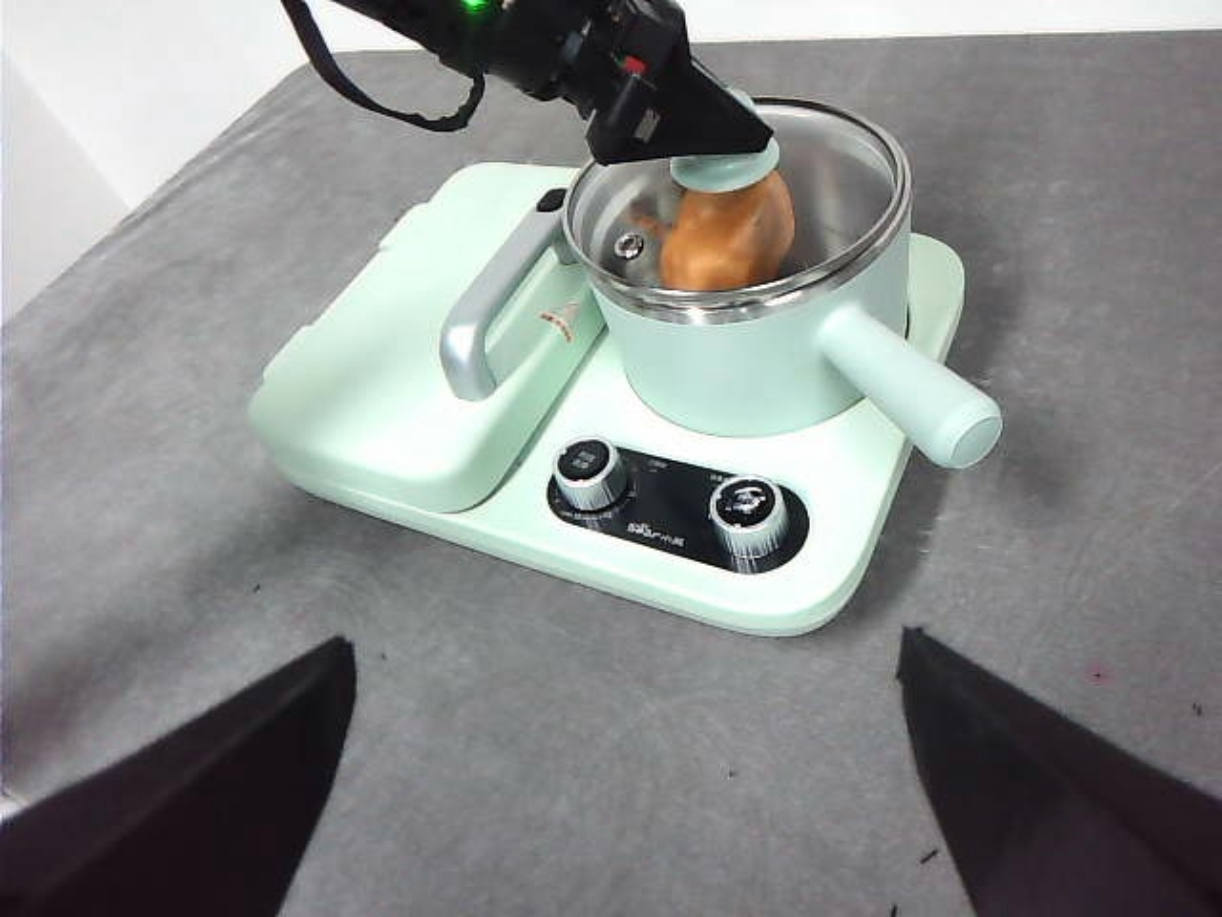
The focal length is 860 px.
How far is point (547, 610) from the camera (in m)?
0.461
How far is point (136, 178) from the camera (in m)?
1.443
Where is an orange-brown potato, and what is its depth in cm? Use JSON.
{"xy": [732, 237], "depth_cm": 41.0}
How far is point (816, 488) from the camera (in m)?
0.402
